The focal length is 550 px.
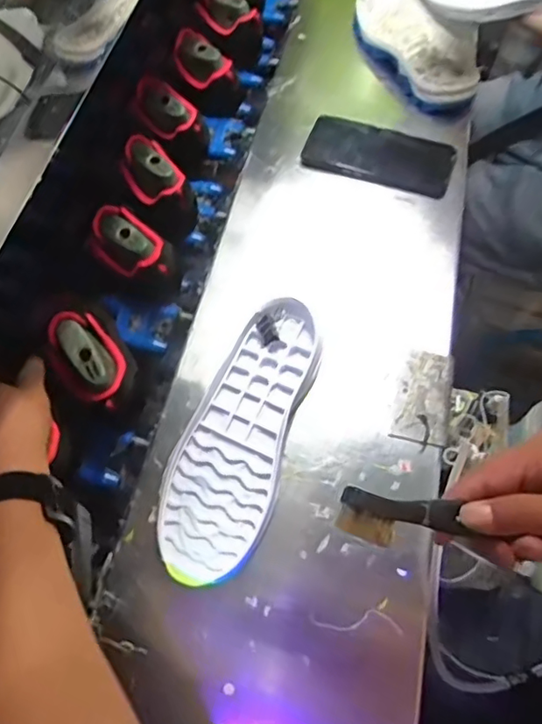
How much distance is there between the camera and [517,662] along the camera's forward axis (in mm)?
498

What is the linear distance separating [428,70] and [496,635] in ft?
1.933

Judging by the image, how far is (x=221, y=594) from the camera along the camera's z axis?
426mm

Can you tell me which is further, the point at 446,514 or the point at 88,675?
the point at 446,514

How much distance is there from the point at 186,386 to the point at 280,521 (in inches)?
5.62

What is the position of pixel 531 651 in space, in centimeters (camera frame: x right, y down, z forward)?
(21.7, 24.3, 50.6)

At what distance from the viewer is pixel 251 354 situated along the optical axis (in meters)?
0.503

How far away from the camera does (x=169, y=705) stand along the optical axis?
0.398 m

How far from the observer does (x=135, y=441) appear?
51.9cm

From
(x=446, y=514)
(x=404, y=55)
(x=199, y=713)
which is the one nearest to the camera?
(x=446, y=514)

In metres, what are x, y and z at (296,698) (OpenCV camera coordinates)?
(0.015, 0.232, 0.403)

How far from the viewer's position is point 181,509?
1.479 ft

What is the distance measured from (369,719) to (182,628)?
0.142 meters

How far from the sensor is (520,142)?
0.793 m

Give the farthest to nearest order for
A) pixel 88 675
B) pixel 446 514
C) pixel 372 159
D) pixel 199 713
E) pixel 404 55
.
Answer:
pixel 404 55
pixel 372 159
pixel 199 713
pixel 446 514
pixel 88 675

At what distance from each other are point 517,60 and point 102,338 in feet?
2.722

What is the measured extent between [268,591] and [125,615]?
0.110 metres

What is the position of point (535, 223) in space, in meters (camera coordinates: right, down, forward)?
(0.339, -0.182, 0.739)

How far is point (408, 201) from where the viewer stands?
0.595 m

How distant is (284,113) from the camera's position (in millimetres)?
649

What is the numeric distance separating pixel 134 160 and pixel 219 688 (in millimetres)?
479

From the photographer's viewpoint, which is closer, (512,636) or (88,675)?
(88,675)

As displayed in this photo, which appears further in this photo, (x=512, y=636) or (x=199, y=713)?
(x=512, y=636)
